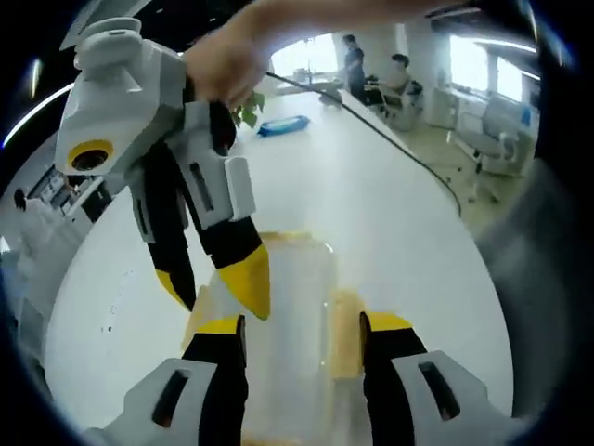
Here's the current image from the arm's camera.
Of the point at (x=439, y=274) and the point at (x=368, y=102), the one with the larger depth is the point at (x=368, y=102).
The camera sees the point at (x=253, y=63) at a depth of 10 cm.
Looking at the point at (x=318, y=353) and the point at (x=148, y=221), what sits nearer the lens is the point at (x=148, y=221).
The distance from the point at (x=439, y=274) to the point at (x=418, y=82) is 361 cm.
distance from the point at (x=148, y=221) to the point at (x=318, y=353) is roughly 19 cm
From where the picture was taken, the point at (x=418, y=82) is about 222 cm away.
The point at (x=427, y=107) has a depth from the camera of 234 cm.
